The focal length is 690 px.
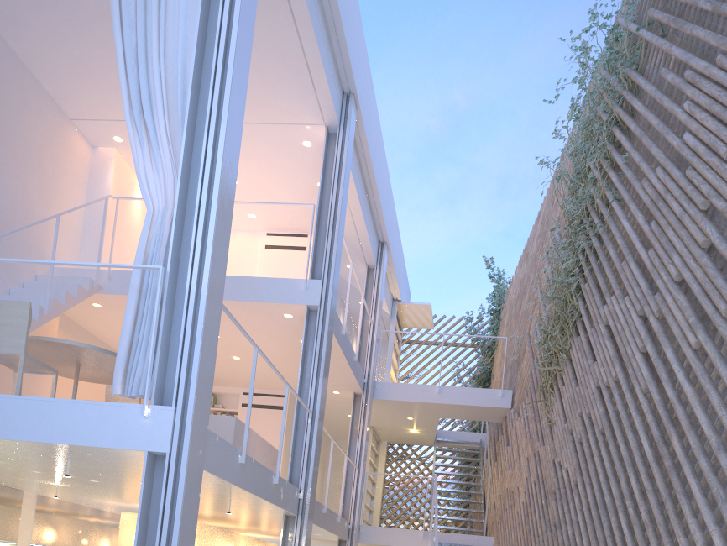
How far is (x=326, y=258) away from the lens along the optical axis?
474 cm

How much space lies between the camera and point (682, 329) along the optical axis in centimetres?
238

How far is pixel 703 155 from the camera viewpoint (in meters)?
2.56

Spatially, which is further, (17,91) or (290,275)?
(290,275)

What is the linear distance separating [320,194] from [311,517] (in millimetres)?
2063

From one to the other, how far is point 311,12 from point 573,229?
70.8 inches

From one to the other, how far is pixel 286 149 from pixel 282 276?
1.18m

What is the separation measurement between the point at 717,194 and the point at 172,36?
2135 mm

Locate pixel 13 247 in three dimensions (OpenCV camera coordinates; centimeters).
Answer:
(-212, -12, 464)

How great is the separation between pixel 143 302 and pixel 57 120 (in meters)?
2.91

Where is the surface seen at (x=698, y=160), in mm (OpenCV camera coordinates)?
(1125, -349, 2614)

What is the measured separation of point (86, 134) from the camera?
556 centimetres

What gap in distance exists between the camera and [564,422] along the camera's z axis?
387 centimetres

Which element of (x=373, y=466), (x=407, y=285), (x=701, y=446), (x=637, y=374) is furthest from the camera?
(x=407, y=285)

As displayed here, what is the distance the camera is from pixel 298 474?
424cm

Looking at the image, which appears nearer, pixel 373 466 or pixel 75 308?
pixel 75 308

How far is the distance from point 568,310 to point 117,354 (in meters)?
2.52

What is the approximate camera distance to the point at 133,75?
3170 millimetres

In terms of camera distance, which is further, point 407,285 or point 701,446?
point 407,285

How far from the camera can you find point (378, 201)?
6266mm

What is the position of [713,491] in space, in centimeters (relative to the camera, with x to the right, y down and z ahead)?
(98, 57, 184)

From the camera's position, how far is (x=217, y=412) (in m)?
6.54

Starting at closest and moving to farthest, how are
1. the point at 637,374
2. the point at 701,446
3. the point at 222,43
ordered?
the point at 701,446 < the point at 637,374 < the point at 222,43
